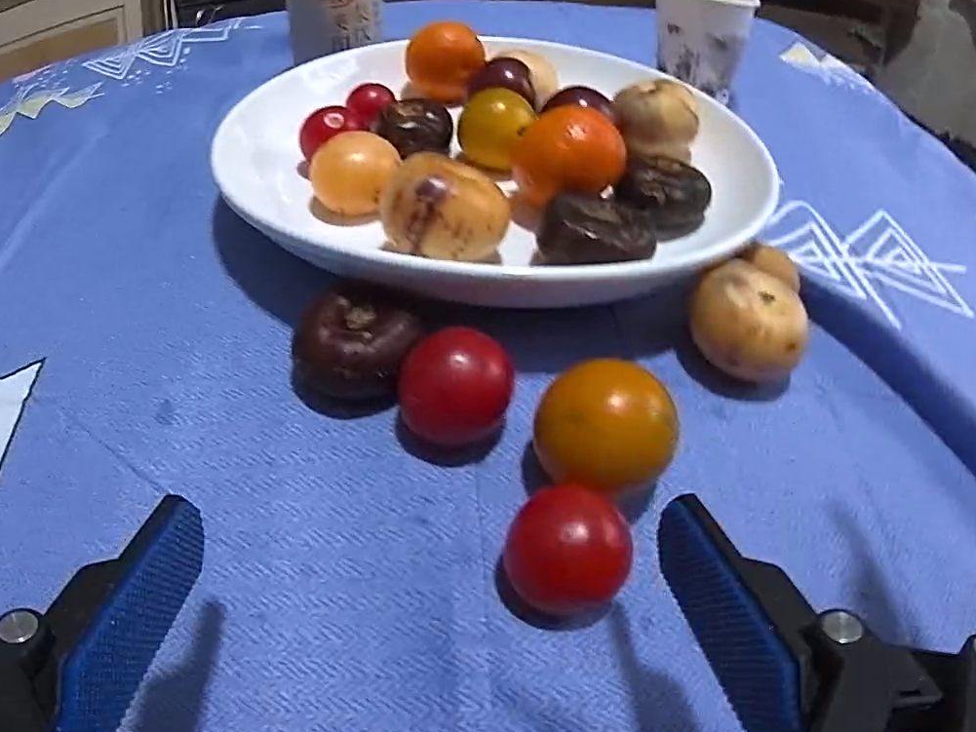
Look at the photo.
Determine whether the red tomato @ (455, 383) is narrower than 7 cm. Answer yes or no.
Yes.

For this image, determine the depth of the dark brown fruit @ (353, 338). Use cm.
17.5 cm.

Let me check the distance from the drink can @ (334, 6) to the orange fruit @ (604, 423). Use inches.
12.6 in.

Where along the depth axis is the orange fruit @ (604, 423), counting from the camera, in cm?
13.9 cm.

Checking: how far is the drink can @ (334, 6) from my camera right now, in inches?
13.2 in.

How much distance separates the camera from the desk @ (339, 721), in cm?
11.6 cm.

